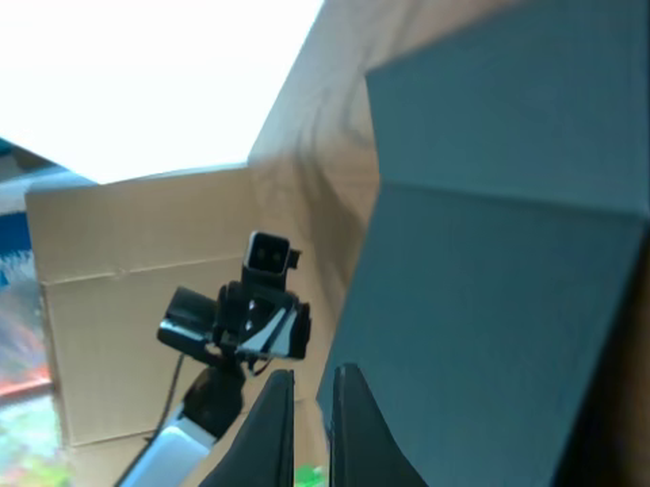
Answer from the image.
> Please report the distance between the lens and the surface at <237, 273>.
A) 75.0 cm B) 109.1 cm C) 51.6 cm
B)
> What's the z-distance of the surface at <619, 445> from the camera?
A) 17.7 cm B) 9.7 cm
A)
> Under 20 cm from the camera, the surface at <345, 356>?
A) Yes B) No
B)
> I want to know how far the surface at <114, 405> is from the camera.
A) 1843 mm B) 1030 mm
B)
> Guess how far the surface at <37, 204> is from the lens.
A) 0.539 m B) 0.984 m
B)
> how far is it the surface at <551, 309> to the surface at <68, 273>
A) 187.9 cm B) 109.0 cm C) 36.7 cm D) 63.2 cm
B)
